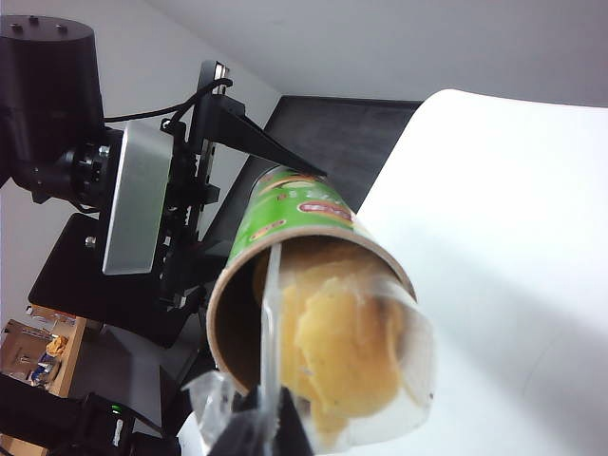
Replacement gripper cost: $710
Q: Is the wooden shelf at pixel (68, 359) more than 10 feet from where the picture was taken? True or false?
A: false
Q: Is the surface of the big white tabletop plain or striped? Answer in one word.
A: plain
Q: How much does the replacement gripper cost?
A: $710
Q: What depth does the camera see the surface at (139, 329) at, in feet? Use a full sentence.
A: The camera sees the surface at (139, 329) at a depth of 6.0 feet.
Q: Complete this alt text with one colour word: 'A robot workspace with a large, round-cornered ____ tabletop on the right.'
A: white
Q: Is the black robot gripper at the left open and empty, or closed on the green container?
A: closed on the container
